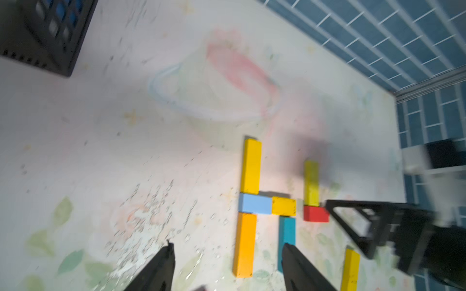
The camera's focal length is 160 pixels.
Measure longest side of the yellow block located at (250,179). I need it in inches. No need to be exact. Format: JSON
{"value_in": 4}
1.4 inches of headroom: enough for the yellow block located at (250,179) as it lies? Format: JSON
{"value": true}
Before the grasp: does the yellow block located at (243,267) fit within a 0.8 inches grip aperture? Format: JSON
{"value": false}
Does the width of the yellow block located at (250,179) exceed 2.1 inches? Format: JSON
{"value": false}
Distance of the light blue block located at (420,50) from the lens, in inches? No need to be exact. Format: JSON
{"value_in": 18}
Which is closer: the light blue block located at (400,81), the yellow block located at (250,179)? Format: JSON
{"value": "yellow block"}
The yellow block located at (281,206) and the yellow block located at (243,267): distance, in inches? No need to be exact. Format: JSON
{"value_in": 5}
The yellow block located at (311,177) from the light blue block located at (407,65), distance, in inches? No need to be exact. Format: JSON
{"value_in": 20}
